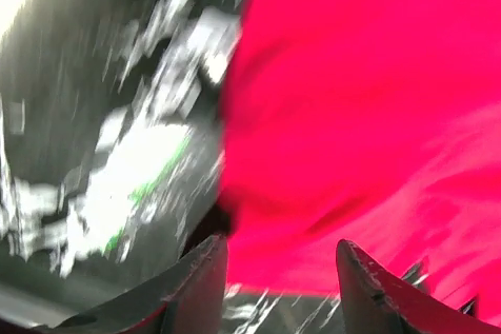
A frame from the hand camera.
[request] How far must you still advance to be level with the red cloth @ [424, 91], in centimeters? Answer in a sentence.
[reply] Along the tool axis, the red cloth @ [424, 91] sits beyond the tool tip by 13.0 cm.
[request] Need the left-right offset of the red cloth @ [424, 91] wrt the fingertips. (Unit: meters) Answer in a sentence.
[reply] The left/right gap between the gripper fingers and the red cloth @ [424, 91] measures 0.086 m to the right.
